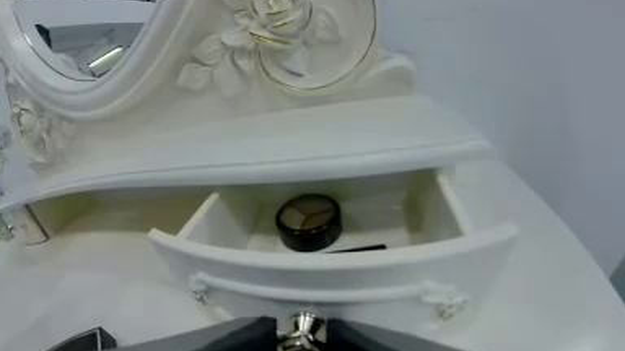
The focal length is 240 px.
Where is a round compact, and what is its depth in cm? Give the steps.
Pixel: (308, 218)
Endpoints: (275, 222), (340, 222)
Apparent span = 340 - 275 = 65 px
Actual span: about 4.6 cm
Depth = focal length * actual span / apparent span = 240 * 4.6 / 65 = 17.0 cm
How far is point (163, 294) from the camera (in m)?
0.18
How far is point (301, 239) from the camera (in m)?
0.17
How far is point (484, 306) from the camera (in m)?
0.13
